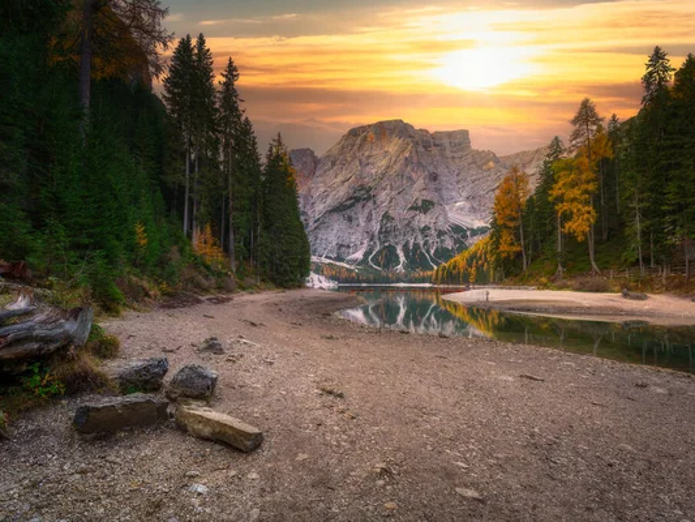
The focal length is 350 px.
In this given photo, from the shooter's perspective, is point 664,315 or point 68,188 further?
point 664,315

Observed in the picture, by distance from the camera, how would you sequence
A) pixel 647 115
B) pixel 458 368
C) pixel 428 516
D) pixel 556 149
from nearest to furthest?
pixel 428 516, pixel 458 368, pixel 647 115, pixel 556 149

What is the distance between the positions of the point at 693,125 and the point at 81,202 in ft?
164

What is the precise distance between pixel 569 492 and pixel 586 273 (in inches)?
1966

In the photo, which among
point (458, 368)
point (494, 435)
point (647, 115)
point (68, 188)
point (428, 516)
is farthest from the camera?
point (647, 115)

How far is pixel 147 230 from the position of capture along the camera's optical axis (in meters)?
23.4

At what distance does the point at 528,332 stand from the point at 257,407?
21.6 m

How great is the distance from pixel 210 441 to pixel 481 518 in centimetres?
365

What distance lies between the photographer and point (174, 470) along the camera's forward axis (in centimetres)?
424

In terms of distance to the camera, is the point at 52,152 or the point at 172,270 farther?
the point at 172,270

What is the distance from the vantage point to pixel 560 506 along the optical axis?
4.60m

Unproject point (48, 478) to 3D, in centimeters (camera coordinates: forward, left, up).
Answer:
(379, 328, -238)

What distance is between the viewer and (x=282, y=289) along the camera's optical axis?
189ft

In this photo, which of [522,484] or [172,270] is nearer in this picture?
[522,484]

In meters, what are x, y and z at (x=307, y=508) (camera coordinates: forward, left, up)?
(3.94, 0.46, -2.79)

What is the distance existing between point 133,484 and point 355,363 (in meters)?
7.83

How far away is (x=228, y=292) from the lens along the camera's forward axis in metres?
35.4

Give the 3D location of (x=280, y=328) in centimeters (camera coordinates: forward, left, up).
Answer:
(1747, 334, -337)

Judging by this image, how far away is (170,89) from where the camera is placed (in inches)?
1499

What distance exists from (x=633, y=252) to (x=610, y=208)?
59.2 feet

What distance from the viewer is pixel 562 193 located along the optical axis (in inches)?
1911

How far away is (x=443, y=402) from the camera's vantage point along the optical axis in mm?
8100

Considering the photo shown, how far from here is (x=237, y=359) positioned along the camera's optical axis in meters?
9.26
